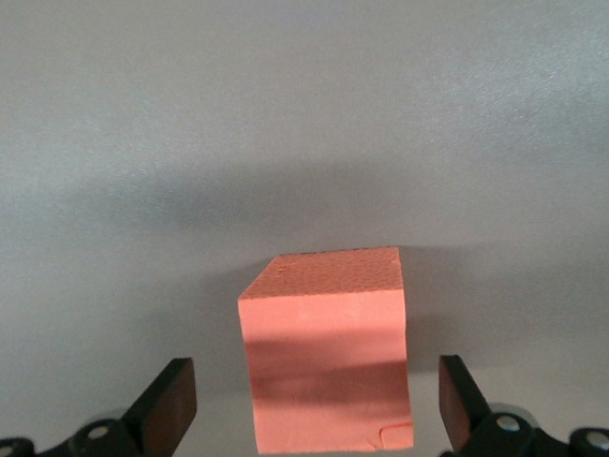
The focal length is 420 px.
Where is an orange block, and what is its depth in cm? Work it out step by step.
Position in the image: (323, 314)
Endpoints: (247, 359), (406, 347)
Apparent size = √((406 − 247)² + (359 − 347)²) = 159 px
Real size ≈ 5.5 cm
Distance from the camera = focal length × real size / apparent size = 420 × 5.5 / 159 = 14.5 cm
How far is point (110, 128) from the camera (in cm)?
19.8
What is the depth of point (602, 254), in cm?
19.0
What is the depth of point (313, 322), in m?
0.140
